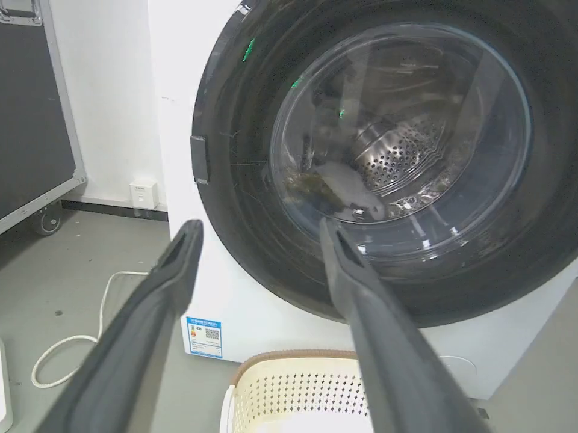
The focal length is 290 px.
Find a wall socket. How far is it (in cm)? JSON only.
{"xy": [142, 185], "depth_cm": 108.4}
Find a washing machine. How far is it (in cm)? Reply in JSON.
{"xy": [433, 122], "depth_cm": 36.9}
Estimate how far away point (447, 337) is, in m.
0.481
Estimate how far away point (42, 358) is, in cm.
62.7
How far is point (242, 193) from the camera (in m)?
0.397
